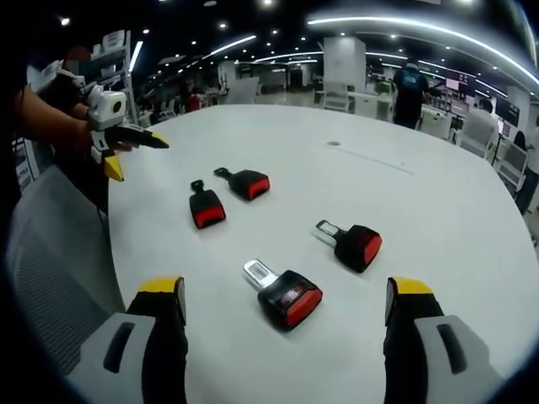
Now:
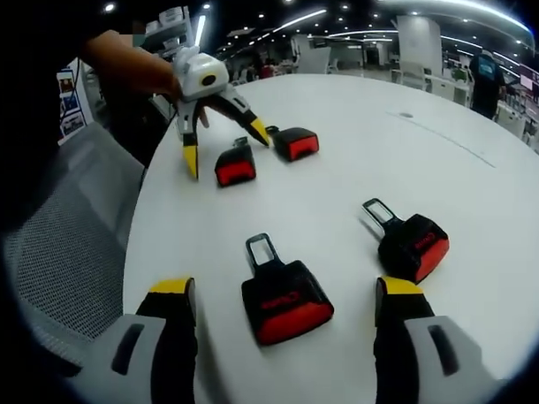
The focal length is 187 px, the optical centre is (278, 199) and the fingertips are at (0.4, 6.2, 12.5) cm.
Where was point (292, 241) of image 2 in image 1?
[273, 260]
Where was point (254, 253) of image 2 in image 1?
[249, 274]
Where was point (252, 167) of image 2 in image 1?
[222, 210]
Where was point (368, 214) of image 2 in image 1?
[321, 231]
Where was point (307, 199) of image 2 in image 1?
[272, 228]
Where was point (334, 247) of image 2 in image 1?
[303, 258]
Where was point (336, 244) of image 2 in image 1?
[303, 255]
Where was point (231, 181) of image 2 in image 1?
[206, 223]
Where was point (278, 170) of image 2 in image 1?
[242, 208]
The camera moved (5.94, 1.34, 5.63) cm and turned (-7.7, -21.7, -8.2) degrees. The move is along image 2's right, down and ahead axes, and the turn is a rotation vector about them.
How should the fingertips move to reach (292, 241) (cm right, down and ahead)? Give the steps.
Match in image 1: (273, 260)
Lens distortion: small
With the camera's turn undone = (273, 260) rotated by (7.7, 21.7, 8.2) degrees = (338, 239)
Parallax in x = 338 - 292 = 46 px
Pixels from centre = 338 - 278 = 60 px
Depth = (focal length * move right - pixels from centre * move ahead) / parallax = (187 * 5.94 - 60 * 5.63) / 46 = (1110.78 - 337.8) / 46 = 772.98 / 46 = 16.8 cm
Right of the camera: about 1.4 cm
Down from the camera: about 3.9 cm
From the fingertips = (right, down, depth) - fingertips = (1.4, 3.9, 16.8) - (0.4, 6.2, 12.5) = (1.0, -2.3, 4.3) cm
Between the fingers? no
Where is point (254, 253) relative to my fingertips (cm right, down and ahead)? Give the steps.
Match in image 1: (249, 274)
Lens distortion: small
With the camera's turn undone = (249, 274) rotated by (7.7, 21.7, 8.2) degrees = (312, 247)
Parallax in x = 312 - 254 = 58 px
Pixels from centre = 312 - 278 = 34 px
Depth = (focal length * move right - pixels from centre * move ahead) / parallax = (187 * 5.94 - 34 * 5.63) / 58 = (1110.78 - 191.42) / 58 = 919.36 / 58 = 15.9 cm
Right of the camera = (x - centre x) * depth / focal length = (254 - 278) * 15.9 / 187 = -2.0 cm
Down from the camera = (y - centre y) * depth / focal length = (253 - 199) * 15.9 / 187 = 4.6 cm
From the fingertips = (right, down, depth) - fingertips = (-2.0, 4.6, 15.9) - (0.4, 6.2, 12.5) = (-2.4, -1.6, 3.4) cm
Between the fingers? no
